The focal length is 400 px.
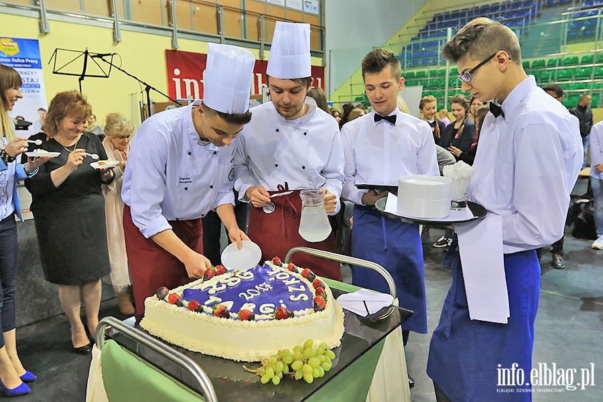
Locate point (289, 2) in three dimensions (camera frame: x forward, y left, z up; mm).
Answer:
(9477, 275, 4662)

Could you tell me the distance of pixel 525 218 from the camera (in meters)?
1.20

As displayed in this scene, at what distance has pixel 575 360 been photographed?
2.45m

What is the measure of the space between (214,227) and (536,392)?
237 cm

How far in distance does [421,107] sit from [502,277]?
445cm

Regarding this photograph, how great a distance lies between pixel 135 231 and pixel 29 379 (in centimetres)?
141

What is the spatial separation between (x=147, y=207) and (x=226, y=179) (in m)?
0.41

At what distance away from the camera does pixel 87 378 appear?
2.37 meters

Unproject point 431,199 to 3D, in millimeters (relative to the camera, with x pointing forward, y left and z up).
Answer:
(1200, -387, 5)

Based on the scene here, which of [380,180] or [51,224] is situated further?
[51,224]

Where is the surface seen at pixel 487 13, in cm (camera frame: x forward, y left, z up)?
(1200, -553, 559)

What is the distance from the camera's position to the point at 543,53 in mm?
8852

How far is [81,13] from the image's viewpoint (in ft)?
18.6

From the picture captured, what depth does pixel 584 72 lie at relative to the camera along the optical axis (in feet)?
27.1

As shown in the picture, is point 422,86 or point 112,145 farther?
point 422,86

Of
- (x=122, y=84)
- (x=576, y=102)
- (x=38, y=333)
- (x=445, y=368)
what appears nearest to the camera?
(x=445, y=368)

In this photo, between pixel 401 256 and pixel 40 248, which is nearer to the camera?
pixel 401 256

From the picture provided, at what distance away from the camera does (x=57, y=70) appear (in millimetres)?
5426

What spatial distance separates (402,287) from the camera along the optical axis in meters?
2.07

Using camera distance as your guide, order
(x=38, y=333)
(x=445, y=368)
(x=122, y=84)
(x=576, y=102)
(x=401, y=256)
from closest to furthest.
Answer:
(x=445, y=368) < (x=401, y=256) < (x=38, y=333) < (x=122, y=84) < (x=576, y=102)

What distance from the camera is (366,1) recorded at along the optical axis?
11.8 metres

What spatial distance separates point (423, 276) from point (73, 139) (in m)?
2.23

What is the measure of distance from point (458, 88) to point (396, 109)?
800cm
